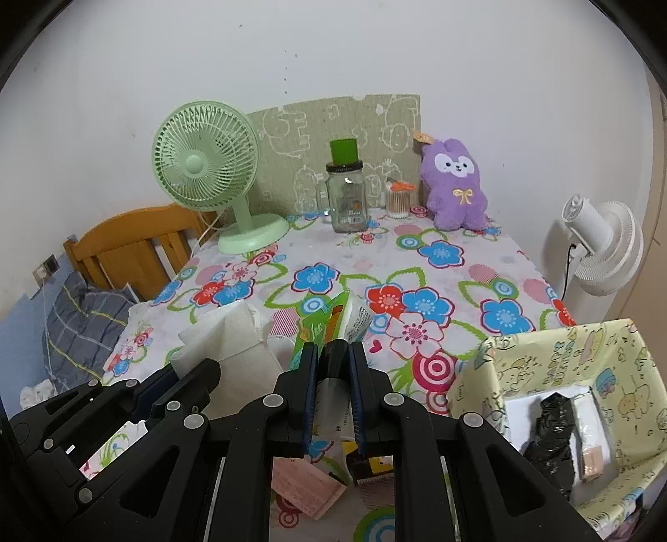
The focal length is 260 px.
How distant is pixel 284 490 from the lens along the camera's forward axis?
156 millimetres

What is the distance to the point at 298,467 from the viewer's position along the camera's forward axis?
0.173m

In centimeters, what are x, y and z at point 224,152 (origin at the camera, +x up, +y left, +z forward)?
(21.9, 17.7, 35.5)

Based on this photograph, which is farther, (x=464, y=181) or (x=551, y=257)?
(x=551, y=257)

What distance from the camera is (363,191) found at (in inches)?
18.34

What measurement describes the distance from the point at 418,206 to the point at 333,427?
597 mm

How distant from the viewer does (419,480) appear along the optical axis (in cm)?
4.5

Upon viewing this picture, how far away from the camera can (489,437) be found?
56 millimetres

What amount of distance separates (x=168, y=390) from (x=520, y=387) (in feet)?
0.841

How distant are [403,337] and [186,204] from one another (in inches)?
17.64

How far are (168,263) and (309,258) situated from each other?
0.614 metres

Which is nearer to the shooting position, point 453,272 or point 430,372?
point 430,372

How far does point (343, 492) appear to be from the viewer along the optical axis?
0.518ft

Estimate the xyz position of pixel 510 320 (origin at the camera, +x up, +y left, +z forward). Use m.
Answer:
(-0.045, -0.230, 0.270)

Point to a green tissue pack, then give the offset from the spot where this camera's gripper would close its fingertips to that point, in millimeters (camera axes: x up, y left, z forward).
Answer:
(333, 325), offset (18, 0, -9)

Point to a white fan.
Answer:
[604, 249]

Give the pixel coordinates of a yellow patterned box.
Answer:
(575, 395)

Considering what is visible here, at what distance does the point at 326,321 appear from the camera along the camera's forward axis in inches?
5.04

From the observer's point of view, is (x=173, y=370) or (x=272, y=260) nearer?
(x=173, y=370)

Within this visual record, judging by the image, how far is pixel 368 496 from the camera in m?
0.153
